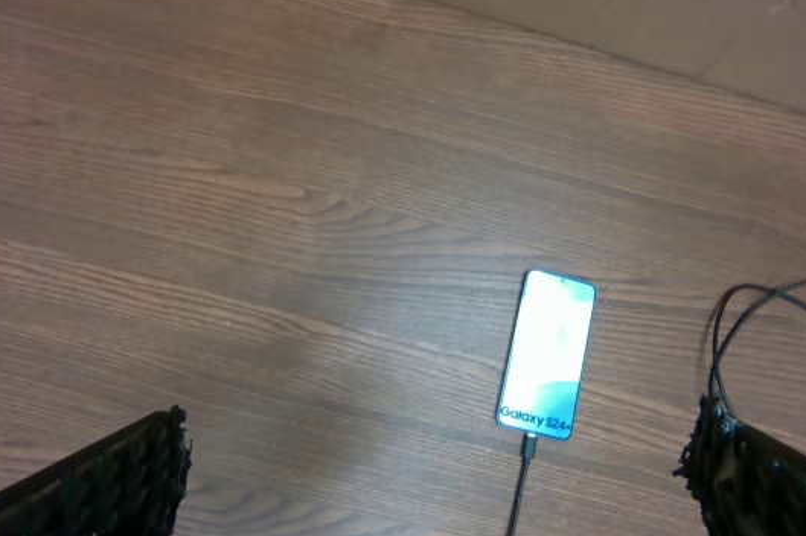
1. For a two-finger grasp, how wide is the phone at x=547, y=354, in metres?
0.075 metres
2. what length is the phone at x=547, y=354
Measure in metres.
0.156 metres
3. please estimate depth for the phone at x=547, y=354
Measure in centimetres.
48.9 centimetres
